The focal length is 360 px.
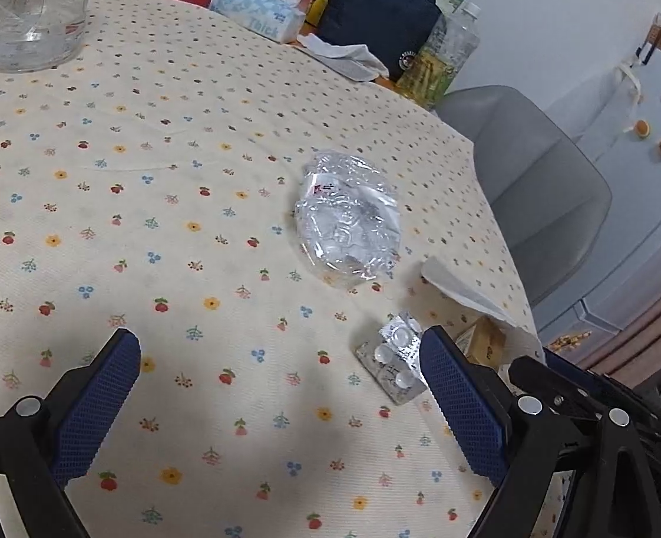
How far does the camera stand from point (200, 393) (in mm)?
145

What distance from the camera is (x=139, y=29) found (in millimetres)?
312

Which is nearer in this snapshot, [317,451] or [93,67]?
[317,451]

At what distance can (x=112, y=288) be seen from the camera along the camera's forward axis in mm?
149

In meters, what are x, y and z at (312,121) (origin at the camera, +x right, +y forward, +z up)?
(-0.016, 0.351, 0.150)

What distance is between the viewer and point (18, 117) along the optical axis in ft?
0.532

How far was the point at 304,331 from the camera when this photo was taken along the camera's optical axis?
194 millimetres

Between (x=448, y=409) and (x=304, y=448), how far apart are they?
0.280ft

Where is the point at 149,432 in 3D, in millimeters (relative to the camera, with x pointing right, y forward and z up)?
(-70, 123, -69)

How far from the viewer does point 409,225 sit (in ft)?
1.041

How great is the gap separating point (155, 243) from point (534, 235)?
0.700 metres

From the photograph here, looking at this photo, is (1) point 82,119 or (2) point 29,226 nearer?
(2) point 29,226

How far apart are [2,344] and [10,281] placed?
0.032 m

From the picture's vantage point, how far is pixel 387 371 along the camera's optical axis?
189 millimetres

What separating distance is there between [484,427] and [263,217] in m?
0.188

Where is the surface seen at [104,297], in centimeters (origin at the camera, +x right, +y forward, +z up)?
(-10.3, 14.4, -1.6)

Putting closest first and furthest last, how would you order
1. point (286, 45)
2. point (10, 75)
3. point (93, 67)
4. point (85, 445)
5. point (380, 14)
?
point (85, 445)
point (10, 75)
point (93, 67)
point (286, 45)
point (380, 14)

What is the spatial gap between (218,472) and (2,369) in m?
0.100

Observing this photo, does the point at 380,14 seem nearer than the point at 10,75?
No

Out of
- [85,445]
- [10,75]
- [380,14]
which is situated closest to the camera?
[85,445]

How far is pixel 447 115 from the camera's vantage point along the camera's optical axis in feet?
2.355

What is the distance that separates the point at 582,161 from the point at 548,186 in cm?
11.2

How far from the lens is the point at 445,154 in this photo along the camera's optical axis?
51.1 centimetres
